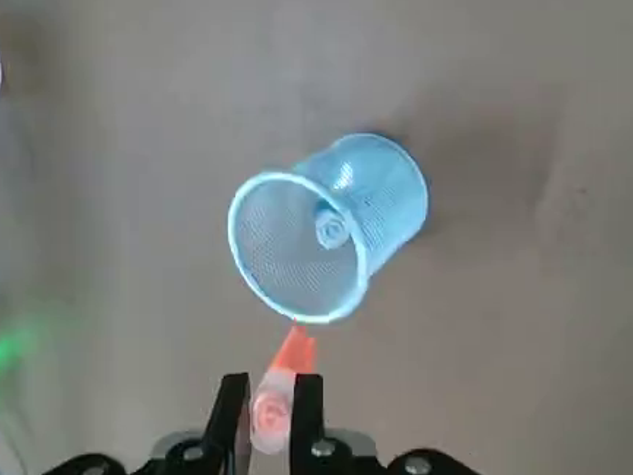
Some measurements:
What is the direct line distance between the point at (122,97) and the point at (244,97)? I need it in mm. Close to 134 mm.
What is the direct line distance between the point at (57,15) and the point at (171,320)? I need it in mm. Close to 301 mm.
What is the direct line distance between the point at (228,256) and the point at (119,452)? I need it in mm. Close to 402 mm.
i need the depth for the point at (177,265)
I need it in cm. Estimated at 52.4 cm.
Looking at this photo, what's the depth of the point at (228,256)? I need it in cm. Estimated at 48.4 cm.
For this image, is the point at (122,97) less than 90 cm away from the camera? Yes
